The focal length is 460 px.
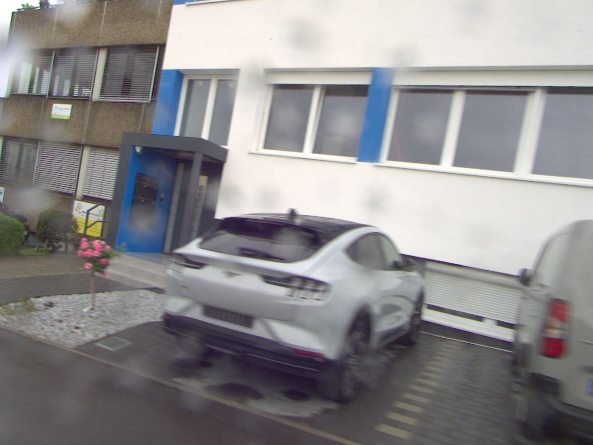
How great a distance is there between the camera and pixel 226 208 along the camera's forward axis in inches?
390

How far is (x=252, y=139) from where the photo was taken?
979 cm

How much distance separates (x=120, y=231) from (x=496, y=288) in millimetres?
7487

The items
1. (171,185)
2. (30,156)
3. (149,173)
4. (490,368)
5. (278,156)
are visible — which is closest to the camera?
(490,368)

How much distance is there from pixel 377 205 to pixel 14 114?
49.5ft

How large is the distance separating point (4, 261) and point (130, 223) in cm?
287

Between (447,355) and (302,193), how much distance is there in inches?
159

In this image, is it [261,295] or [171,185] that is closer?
[261,295]

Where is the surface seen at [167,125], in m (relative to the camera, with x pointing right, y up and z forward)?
(-3.08, 2.21, 10.79)

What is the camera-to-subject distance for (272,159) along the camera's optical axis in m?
9.52

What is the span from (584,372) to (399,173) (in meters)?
5.48

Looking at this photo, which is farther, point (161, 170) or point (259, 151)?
point (161, 170)

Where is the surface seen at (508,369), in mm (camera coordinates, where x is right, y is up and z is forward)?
(2755, -1853, 6295)

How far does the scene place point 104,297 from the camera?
276 inches

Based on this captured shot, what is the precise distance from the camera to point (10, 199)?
53.8ft

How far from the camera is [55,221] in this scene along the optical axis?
39.6 ft

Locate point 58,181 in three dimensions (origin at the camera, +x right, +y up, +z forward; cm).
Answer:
(-837, 140, 1551)

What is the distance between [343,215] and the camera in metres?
8.84

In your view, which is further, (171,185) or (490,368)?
(171,185)

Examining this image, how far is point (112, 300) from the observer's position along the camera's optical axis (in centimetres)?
689

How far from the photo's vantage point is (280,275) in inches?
143

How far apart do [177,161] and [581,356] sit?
9.55 metres

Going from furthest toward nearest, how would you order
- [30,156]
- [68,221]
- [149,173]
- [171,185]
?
[30,156], [68,221], [171,185], [149,173]
